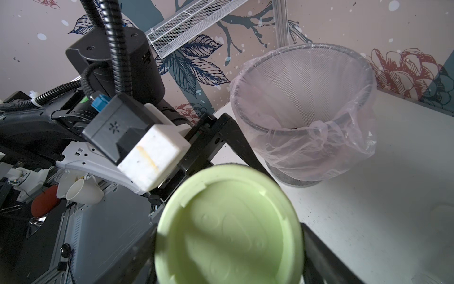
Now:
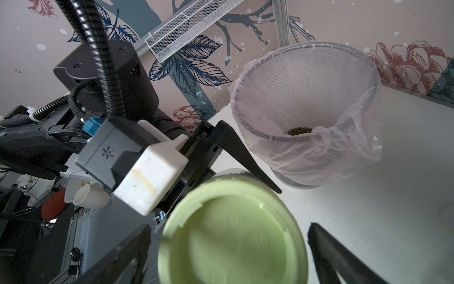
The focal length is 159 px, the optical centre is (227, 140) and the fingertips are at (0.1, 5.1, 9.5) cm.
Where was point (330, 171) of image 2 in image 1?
[326, 166]
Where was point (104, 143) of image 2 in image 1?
[112, 118]
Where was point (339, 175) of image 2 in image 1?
[335, 170]
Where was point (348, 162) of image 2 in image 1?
[344, 157]
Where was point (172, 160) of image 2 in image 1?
[176, 141]
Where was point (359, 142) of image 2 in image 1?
[354, 137]
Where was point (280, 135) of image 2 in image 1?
[278, 128]
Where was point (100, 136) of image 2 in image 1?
[108, 110]
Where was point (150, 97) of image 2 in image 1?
[157, 86]
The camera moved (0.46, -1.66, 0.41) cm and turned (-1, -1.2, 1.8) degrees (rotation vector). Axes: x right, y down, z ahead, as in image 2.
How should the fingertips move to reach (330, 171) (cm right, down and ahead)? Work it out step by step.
Match in image 1: (326, 166)
Lens distortion: small, but non-square pixels can throw off triangulation
Depth by eye ≈ 27.4 cm
Right of the camera ≈ 17.7 cm
Down from the camera ≈ 5.0 cm
Offset = (right, down, depth) - fingertips = (17.7, 5.0, 27.4) - (0.1, 5.1, 9.5) = (17.6, -0.1, 17.9) cm
Between the fingers? no
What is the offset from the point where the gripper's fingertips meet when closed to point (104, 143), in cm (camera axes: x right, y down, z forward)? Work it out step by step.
Match in image 1: (112, 118)
Lens distortion: small, but non-square pixels can throw off triangulation
Depth by eye ≈ 8.3 cm
Right of the camera = (x - centre x) * depth / focal length = (104 - 227) * 8.3 / 159 = -6.4 cm
Down from the camera = (y - centre y) * depth / focal length = (143 - 140) * 8.3 / 159 = 0.2 cm
Offset = (right, down, depth) - fingertips = (-6.4, 0.2, 8.3) - (0.1, 5.1, 9.5) = (-6.5, -4.9, -1.2) cm
Between the fingers? no
